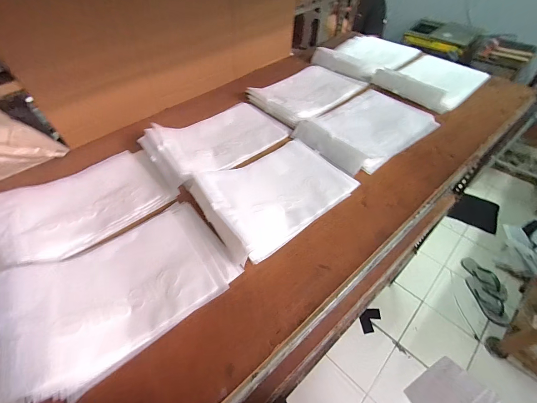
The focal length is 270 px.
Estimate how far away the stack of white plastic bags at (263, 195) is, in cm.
47.6
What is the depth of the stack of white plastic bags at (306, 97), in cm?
70.7
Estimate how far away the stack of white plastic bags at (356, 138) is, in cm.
59.0
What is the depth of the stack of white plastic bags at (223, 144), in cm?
57.6
